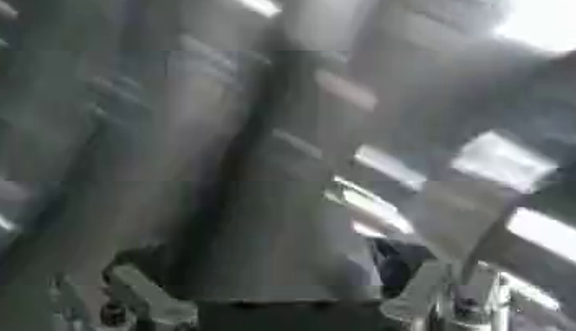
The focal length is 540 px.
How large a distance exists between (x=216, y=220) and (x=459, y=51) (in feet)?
0.930

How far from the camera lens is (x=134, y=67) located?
560 mm

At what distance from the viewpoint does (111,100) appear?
1.851ft

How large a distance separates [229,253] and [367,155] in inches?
6.47

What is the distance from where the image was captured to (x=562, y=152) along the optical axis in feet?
1.685

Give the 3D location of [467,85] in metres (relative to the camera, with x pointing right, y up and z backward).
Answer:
(0.163, 0.074, -0.503)

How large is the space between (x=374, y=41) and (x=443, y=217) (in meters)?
0.177

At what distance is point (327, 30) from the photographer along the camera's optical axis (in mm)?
527

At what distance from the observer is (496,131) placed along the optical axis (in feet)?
1.710

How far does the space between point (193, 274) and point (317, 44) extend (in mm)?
257

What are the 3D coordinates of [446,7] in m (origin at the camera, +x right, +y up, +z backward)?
(0.148, 0.149, -0.508)

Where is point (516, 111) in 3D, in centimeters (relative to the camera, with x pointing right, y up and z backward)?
(21.2, 5.1, -51.6)

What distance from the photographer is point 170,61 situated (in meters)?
0.555

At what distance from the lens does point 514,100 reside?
0.514m

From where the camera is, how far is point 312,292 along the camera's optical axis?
0.508 metres

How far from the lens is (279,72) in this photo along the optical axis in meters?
0.547

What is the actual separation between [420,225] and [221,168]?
202 mm

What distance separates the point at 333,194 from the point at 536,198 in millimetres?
185
